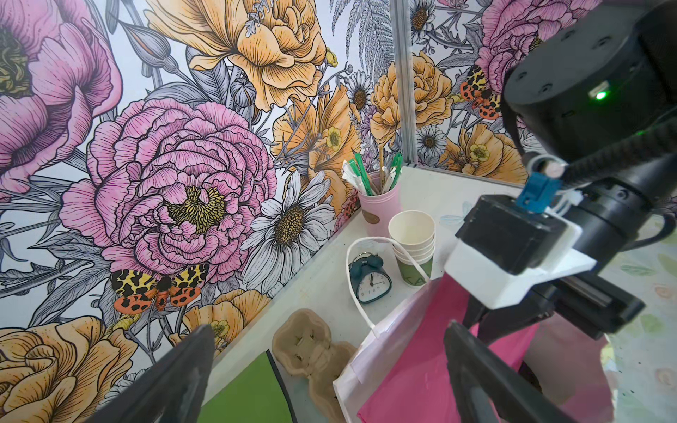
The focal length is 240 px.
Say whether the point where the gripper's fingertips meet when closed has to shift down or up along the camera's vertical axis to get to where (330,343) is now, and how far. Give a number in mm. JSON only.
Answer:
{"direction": "down", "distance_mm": 195}

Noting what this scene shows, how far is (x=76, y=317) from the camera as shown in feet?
1.241

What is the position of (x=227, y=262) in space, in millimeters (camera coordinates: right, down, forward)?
(-230, 125, 536)

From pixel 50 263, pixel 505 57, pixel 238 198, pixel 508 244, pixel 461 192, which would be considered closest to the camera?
pixel 508 244

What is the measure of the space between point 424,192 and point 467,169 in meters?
0.207

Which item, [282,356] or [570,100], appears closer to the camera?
[570,100]

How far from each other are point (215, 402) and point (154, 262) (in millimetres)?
255

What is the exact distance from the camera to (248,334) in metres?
0.576

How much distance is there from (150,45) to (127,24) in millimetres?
32

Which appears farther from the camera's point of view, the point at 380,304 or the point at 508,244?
the point at 380,304

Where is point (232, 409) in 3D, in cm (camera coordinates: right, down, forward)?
(-16.5, 32.6, 40.2)

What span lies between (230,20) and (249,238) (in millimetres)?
407

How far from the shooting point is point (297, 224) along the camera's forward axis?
647 mm

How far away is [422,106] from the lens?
0.822 m

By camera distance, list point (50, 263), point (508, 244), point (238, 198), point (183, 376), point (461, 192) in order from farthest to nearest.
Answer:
point (461, 192) > point (238, 198) > point (50, 263) > point (508, 244) > point (183, 376)

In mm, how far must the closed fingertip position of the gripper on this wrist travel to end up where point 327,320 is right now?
492

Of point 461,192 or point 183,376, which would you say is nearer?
point 183,376

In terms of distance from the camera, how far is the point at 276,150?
1.809 ft

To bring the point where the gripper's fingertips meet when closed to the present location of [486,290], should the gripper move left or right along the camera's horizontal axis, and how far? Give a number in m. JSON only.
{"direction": "right", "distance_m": 0.076}

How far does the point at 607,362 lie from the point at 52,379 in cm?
69.4

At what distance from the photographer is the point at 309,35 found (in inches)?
21.16

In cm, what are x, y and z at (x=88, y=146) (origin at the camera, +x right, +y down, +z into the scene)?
(-34.7, -7.7, 34.2)

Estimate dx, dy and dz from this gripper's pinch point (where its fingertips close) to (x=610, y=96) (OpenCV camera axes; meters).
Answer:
(0.142, -0.101, 0.026)

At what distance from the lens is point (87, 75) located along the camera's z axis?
0.324 m

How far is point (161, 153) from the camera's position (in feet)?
1.323

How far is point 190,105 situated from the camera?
415 mm

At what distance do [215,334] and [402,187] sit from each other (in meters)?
0.672
